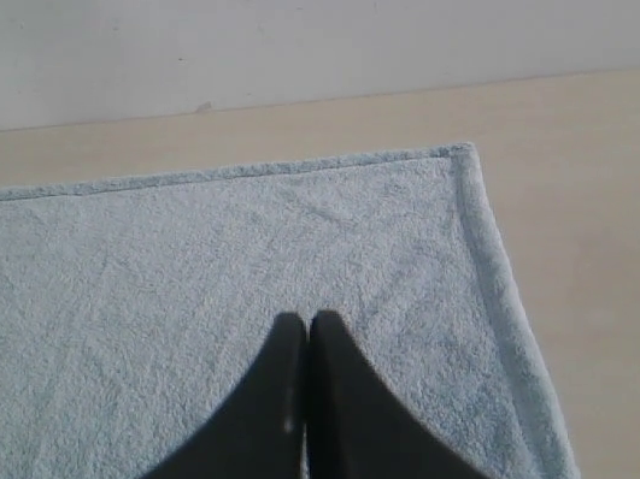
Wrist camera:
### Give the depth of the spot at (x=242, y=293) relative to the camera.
Around 41.4 cm

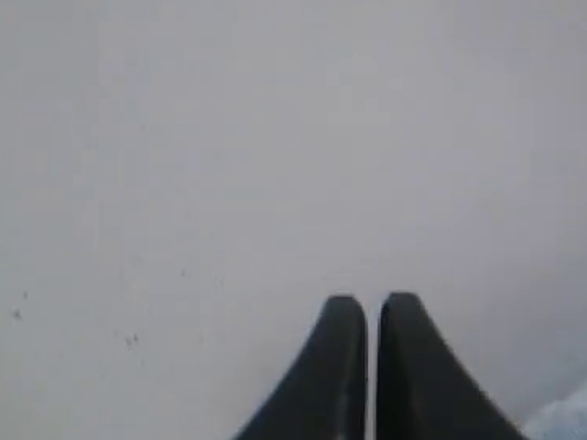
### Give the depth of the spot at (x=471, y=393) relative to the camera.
Around 8.7 cm

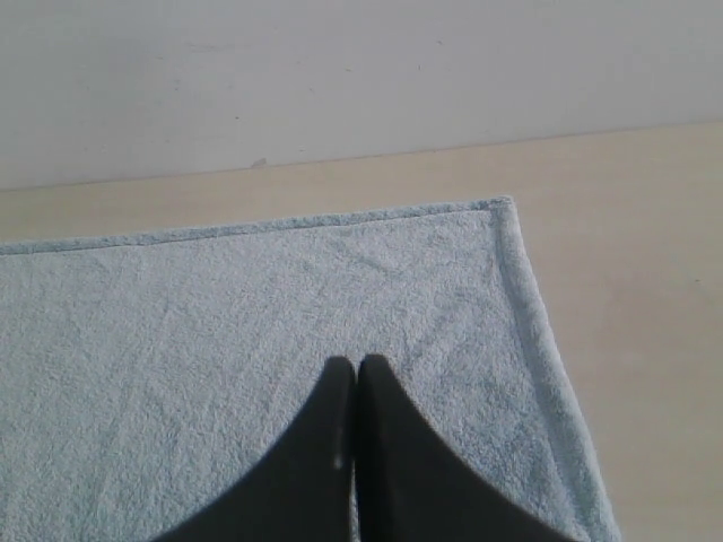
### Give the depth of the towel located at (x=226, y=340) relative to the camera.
Around 42.1 cm

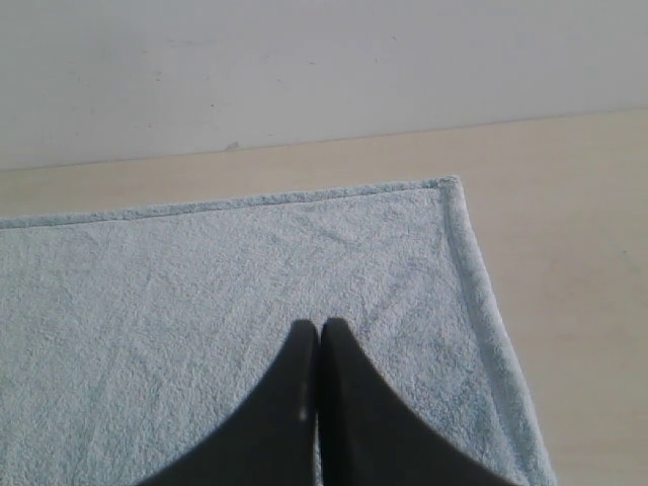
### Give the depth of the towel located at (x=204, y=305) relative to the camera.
Around 42.1 cm

